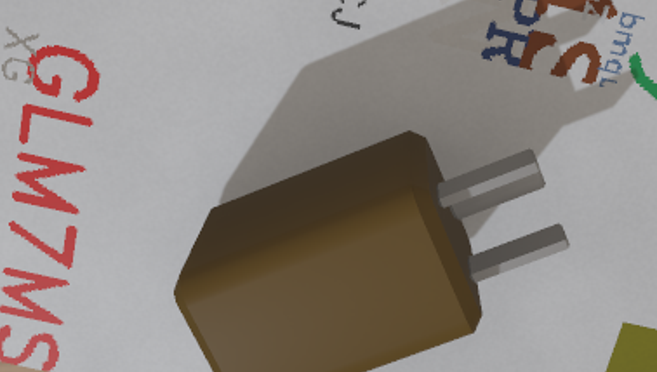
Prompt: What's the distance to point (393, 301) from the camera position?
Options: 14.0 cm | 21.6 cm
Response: 14.0 cm

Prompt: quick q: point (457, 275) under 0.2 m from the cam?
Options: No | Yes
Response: Yes

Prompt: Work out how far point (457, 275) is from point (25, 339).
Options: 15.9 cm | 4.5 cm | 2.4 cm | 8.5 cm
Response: 8.5 cm

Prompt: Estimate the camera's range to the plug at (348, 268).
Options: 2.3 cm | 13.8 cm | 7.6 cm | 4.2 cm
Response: 13.8 cm

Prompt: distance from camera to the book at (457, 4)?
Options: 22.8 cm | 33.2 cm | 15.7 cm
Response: 15.7 cm

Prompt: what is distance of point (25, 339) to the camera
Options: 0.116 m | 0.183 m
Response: 0.183 m

